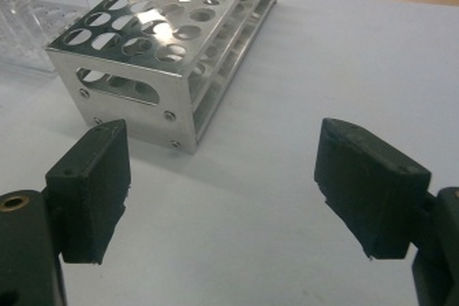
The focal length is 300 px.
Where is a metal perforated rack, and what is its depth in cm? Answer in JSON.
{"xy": [146, 58], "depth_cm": 17.7}
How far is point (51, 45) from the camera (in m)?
0.197
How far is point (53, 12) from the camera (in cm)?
28.3
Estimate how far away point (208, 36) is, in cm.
18.7
